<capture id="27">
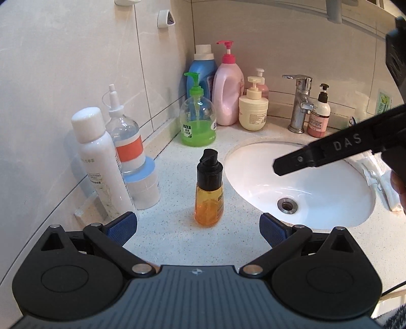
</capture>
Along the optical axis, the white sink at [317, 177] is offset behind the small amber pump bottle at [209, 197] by 22.8 centimeters.
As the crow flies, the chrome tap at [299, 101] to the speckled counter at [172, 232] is 38.4 centimeters.
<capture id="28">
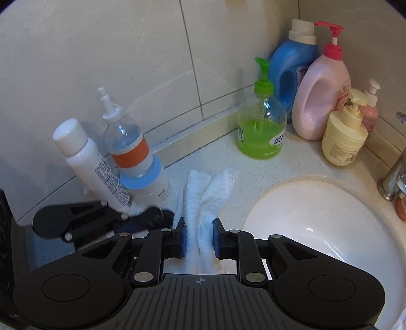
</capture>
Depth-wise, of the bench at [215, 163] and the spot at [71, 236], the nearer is the spot at [71, 236].
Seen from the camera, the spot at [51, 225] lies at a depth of 13.3 centimeters.
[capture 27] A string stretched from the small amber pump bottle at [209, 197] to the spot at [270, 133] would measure 32.7 centimeters.
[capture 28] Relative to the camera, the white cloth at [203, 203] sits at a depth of 12.5 centimeters.
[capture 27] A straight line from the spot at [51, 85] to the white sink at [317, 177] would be 60.5 centimeters long.
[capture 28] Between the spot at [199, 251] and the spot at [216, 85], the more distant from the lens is the spot at [216, 85].
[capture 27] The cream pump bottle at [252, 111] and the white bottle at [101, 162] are 36.9 centimeters apart.
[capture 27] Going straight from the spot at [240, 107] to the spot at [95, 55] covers 35.5 centimeters.
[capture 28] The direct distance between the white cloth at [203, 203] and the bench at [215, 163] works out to 21.2 centimeters.
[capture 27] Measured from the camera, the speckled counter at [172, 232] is 25.6 centimeters away.
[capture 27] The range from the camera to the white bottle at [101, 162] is 18.7 centimeters.
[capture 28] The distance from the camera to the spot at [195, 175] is 13.0 centimeters.
